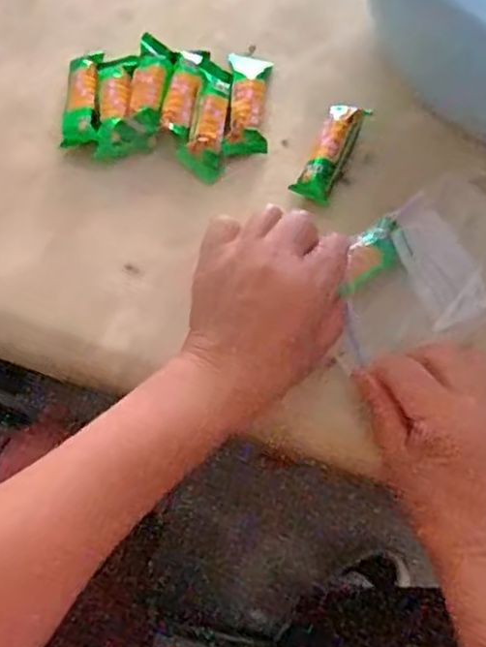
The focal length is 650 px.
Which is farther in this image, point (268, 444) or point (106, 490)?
point (268, 444)

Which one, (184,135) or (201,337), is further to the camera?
(184,135)

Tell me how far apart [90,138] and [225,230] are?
15.8 centimetres

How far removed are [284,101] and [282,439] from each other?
26.5 cm

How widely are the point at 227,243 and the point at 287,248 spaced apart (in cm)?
3.4

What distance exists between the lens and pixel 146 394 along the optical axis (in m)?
0.349

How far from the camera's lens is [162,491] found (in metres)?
0.343

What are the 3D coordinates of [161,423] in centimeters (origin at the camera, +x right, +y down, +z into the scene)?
(-4.3, 5.2, 34.3)

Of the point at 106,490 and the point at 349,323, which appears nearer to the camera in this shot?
the point at 106,490

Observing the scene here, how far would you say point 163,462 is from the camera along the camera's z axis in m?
0.341

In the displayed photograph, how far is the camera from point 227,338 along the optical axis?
35.1 cm

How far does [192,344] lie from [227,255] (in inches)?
2.10

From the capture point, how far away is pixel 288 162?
0.471 m

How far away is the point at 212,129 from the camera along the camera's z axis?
0.456m

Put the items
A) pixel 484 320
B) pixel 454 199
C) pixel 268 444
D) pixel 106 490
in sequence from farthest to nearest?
pixel 454 199 > pixel 484 320 > pixel 268 444 > pixel 106 490

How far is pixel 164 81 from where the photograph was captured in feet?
1.560

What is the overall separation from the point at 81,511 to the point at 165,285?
0.180 metres

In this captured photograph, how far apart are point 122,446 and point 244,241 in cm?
12.8

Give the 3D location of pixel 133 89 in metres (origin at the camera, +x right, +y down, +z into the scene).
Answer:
(-0.081, -0.173, 0.471)

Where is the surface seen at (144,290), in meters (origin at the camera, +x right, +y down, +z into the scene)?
(-0.069, -0.023, 0.453)

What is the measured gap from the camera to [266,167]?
1.543 ft

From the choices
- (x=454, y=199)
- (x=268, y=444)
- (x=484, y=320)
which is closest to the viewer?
(x=268, y=444)

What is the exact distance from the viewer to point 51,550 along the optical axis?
30.9cm
